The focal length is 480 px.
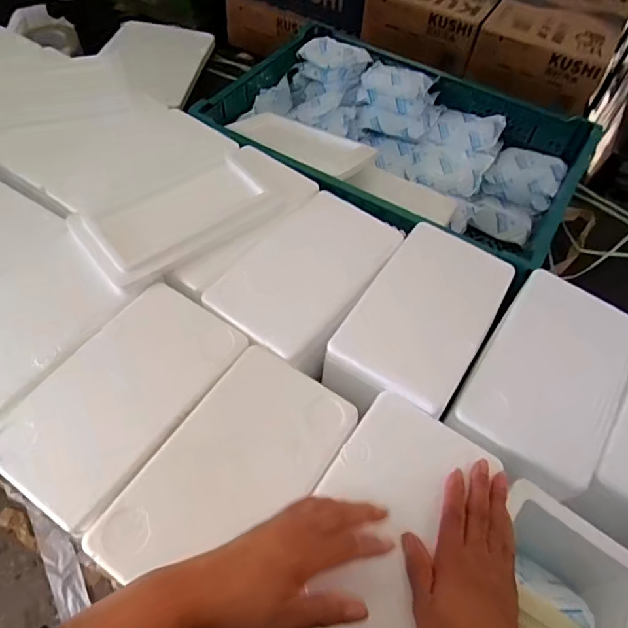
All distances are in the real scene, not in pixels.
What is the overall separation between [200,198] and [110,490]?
41.2 cm

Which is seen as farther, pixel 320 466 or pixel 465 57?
pixel 465 57

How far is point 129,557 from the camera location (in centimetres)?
41.6

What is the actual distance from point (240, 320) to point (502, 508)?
33.6 cm

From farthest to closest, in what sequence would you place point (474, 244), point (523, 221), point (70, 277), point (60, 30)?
point (60, 30) → point (523, 221) → point (474, 244) → point (70, 277)

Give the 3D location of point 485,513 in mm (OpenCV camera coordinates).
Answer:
(157, 183, 439)

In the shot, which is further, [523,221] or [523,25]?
[523,25]

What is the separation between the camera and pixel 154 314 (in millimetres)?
550

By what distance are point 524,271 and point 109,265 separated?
52.6 centimetres

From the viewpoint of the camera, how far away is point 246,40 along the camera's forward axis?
4.158ft

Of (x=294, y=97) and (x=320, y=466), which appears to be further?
(x=294, y=97)

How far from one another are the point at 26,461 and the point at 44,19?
115.3cm

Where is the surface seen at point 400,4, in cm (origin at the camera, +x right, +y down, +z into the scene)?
(18.7, -66.5, 103.0)

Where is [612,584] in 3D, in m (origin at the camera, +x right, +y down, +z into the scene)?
(0.283, 0.256, 0.453)

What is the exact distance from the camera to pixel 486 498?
1.469 ft

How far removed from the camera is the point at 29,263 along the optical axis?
59.4 cm

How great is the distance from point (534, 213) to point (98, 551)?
2.726ft

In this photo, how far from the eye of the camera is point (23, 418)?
0.476 metres

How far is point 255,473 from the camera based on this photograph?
465 millimetres

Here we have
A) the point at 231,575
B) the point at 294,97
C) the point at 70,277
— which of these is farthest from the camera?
the point at 294,97

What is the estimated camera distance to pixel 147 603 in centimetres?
32.0

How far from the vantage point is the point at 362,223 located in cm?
64.1

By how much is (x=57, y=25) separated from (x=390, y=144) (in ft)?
2.754
